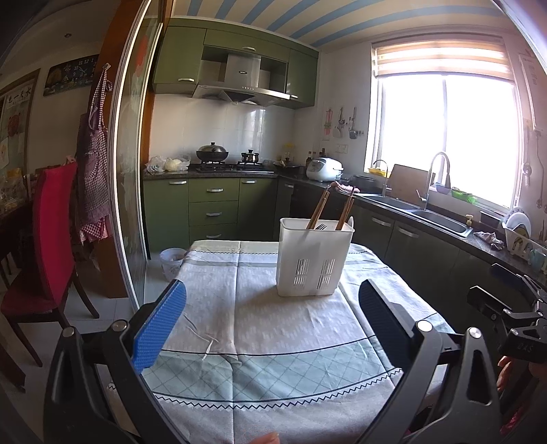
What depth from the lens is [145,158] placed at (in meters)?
1.679

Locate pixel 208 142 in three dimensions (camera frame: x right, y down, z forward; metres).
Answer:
(-0.686, -0.883, 2.096)

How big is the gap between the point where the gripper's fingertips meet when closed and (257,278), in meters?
0.364

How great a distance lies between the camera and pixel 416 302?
403 mm

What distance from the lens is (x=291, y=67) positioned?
71.64 inches

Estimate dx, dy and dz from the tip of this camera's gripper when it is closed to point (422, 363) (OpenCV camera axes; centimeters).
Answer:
(5.0, 1.1, -8.7)

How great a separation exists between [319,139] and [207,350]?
232.4 centimetres

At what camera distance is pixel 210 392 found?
0.659 ft

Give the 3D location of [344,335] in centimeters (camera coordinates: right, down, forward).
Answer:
(12.8, 19.9, 32.1)

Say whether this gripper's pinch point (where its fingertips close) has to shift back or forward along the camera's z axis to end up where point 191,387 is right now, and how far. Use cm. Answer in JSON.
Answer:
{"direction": "forward", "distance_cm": 7.1}

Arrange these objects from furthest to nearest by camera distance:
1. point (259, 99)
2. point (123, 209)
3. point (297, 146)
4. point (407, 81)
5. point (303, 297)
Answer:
point (297, 146)
point (259, 99)
point (407, 81)
point (123, 209)
point (303, 297)

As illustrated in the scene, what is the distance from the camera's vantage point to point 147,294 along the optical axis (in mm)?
1265

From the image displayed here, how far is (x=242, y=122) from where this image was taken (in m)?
2.199

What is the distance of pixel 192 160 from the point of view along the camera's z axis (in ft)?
6.758

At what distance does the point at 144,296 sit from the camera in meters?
1.227

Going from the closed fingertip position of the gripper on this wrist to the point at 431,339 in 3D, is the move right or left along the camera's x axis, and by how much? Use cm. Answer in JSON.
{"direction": "right", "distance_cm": 6.1}

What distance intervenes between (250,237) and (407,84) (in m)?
2.147

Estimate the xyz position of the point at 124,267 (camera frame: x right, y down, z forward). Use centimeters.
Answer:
(-67.8, 20.2, 78.4)

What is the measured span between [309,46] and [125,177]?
92.93 inches

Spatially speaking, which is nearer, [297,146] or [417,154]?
[417,154]

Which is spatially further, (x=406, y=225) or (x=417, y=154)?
(x=417, y=154)

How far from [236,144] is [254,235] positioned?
1.044m

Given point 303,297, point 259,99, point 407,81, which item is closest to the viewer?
point 303,297

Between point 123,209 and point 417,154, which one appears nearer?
point 123,209

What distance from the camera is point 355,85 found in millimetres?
1647

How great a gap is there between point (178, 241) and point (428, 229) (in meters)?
1.875

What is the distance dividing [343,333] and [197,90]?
2.101m
